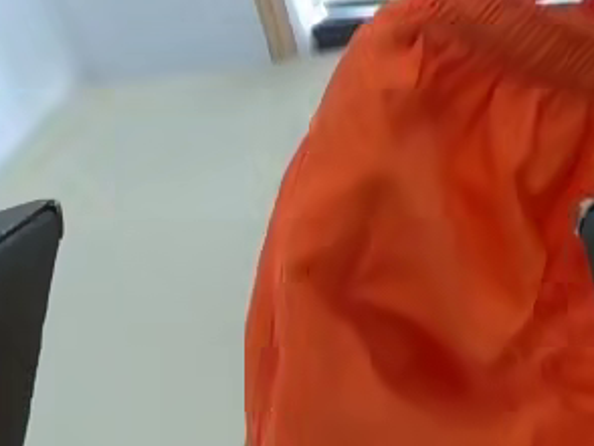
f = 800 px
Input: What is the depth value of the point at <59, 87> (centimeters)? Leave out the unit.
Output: 95.8
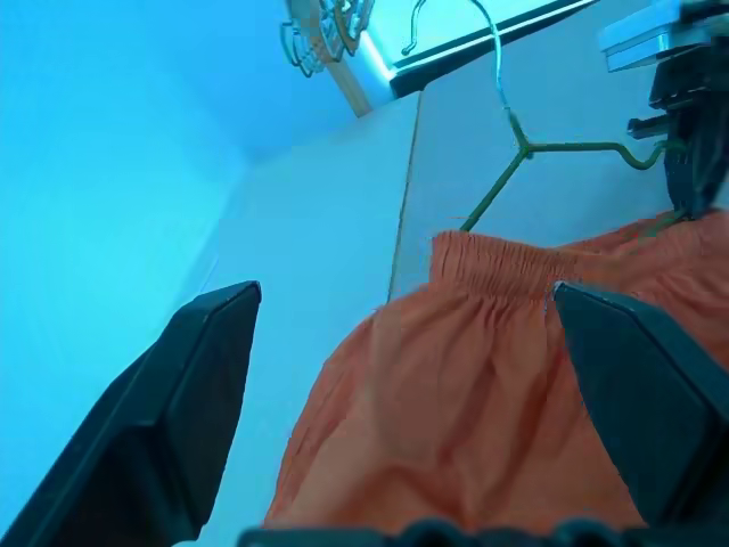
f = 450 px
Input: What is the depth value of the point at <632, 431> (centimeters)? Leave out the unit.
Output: 7.7
